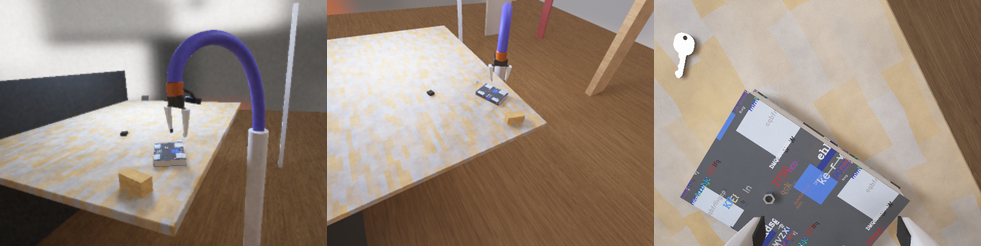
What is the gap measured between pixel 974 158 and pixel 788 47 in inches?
45.12

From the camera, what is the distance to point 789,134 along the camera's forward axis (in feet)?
0.593

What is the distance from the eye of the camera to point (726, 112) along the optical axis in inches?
8.08

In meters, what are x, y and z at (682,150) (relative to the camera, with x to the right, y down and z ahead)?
(-0.136, 0.028, 0.214)

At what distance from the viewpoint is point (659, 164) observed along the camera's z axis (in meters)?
0.218

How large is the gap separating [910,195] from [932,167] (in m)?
0.035

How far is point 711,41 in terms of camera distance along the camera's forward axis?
19.3cm

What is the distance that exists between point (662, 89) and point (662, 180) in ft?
0.309

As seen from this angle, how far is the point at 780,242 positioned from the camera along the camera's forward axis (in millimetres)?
201

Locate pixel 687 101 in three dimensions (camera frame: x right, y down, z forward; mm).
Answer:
(-125, -21, 205)

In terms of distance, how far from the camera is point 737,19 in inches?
7.43

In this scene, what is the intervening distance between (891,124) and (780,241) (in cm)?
15.3

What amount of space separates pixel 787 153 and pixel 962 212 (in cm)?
19.2

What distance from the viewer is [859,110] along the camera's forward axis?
0.654ft

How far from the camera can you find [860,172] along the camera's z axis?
7.26 inches

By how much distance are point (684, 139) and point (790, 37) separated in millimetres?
145

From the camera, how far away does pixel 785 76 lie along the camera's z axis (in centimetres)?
19.6

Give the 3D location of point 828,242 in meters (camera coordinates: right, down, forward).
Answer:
(0.011, 0.113, 0.199)
